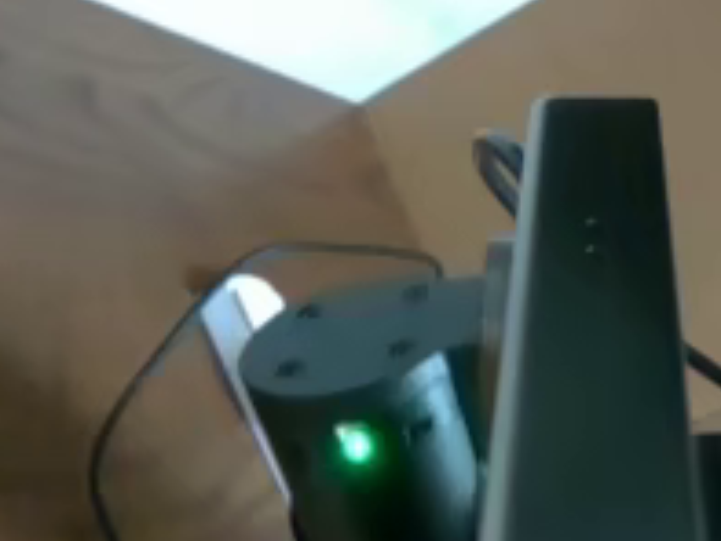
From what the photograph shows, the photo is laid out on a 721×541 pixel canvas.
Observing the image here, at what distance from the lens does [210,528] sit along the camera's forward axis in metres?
0.649

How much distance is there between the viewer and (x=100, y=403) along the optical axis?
623 mm

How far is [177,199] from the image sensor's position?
803 millimetres

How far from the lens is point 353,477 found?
0.274m

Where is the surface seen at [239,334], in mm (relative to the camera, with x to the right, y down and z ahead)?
(-67, 39, 734)

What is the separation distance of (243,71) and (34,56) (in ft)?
0.921

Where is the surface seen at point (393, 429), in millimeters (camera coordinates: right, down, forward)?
(8, 36, 272)

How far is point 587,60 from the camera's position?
108.9 cm

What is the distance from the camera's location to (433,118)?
1.160 metres

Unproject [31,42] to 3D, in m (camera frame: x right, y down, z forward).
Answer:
(-0.181, -0.127, 0.747)

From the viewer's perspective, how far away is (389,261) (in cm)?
107.5

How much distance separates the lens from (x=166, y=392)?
2.221ft

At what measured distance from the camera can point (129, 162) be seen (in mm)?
771
